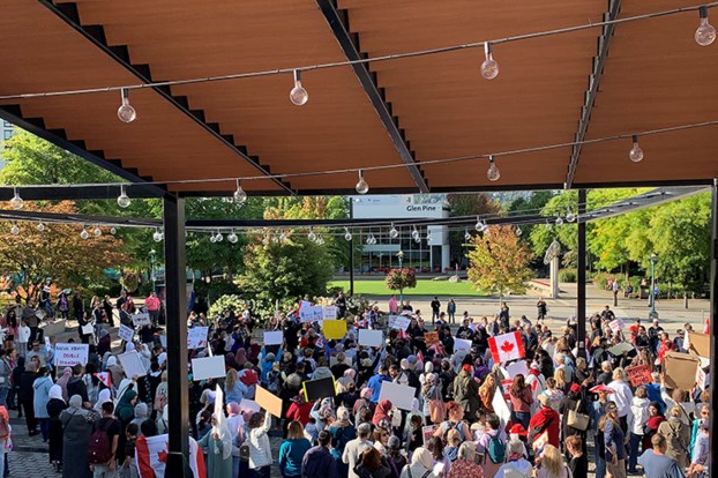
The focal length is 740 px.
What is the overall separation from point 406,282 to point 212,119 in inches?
2042

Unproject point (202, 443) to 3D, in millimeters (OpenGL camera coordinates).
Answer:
(-2242, -2944, -10643)

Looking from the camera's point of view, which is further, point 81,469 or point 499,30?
point 81,469

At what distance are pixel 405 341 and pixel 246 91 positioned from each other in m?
14.3

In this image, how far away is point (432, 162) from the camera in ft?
21.2

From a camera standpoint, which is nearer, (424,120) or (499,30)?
(499,30)

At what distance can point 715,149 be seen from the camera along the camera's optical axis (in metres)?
6.62

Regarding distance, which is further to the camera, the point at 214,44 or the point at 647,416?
the point at 647,416

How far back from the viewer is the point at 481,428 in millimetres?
9774

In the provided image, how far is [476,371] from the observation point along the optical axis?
48.2ft

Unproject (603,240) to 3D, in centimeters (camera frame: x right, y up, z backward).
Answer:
(1600, -12, -4816)

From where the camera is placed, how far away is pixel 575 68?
16.4 ft

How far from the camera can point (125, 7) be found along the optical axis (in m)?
4.28

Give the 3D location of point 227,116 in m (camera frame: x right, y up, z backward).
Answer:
(-1.07, 1.00, -6.22)

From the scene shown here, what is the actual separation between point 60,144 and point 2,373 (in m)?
12.3

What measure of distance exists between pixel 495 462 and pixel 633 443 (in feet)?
12.6

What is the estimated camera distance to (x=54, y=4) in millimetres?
4191

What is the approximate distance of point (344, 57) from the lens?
15.7 ft

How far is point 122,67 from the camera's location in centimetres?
503

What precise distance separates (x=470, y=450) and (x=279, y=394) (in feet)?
24.0

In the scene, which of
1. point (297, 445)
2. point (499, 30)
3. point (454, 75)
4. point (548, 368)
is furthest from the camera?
point (548, 368)

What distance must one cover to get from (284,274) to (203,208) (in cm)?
1409

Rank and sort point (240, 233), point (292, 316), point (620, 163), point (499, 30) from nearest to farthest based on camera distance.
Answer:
point (499, 30) → point (620, 163) → point (292, 316) → point (240, 233)
